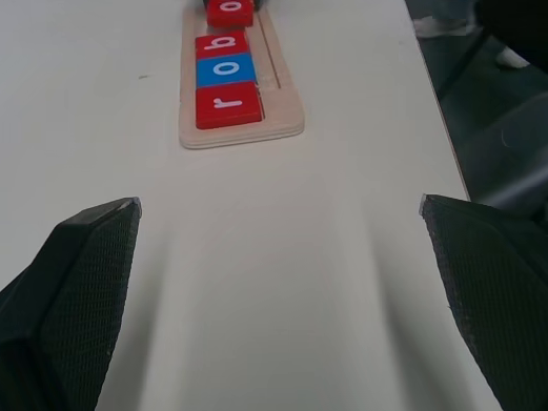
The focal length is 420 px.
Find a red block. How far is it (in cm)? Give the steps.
Location: (229, 104)
Endpoints: (196, 109), (259, 100)
Apparent size = sqrt((259 - 196)^2 + (109 - 100)^2) = 64 px
Real size ≈ 3.3 cm
Distance = focal length * real size / apparent size = 420 * 3.3 / 64 = 21.7 cm
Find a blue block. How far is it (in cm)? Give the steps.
Location: (218, 70)
Endpoints: (197, 73), (254, 66)
Apparent size = sqrt((254 - 197)^2 + (73 - 66)^2) = 57 px
Real size ≈ 3.3 cm
Distance = focal length * real size / apparent size = 420 * 3.3 / 57 = 24.3 cm
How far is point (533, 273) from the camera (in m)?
0.07
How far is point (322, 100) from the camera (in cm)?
22.2
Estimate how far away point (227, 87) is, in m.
0.23
